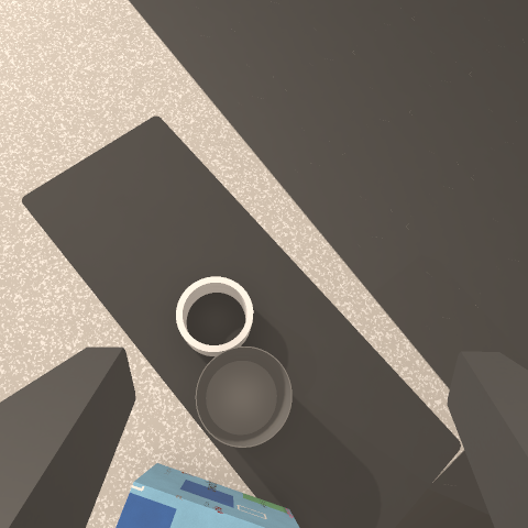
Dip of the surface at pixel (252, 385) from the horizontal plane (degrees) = 0
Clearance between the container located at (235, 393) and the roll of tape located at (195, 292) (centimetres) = 0.9
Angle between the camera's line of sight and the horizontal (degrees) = 71
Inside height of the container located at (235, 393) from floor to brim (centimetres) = 10.4
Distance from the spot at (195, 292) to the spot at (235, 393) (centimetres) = 13.3
